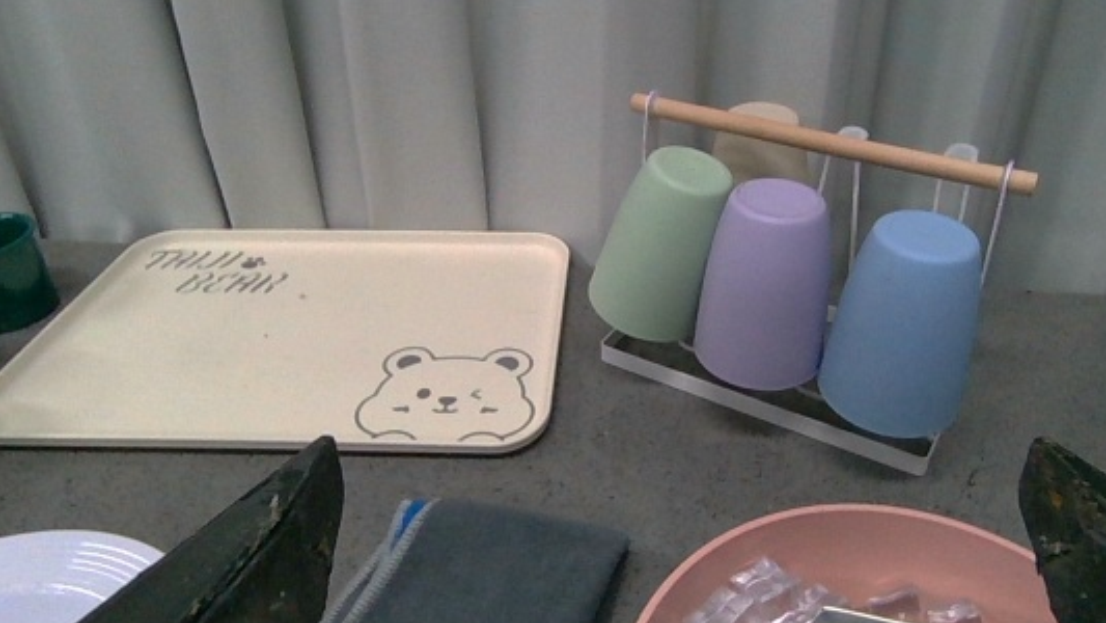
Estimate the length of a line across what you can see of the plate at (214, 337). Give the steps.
True size ≈ 38.6 cm
Edge pixels: (37, 335), (556, 344)
Size in pixels = √((556 − 37)² + (344 − 335)²) = 519 px
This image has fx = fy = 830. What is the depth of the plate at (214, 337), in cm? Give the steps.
Distance from the camera = focal length × true size / size in pixels = 830 × 38.6 / 519 = 61.7 cm
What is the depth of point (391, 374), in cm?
57.1
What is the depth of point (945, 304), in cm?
40.4
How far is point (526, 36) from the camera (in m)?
0.631
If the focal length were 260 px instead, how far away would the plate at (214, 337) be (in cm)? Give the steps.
Distance from the camera = focal length × true size / size in pixels = 260 × 38.6 / 519 = 19.3 cm
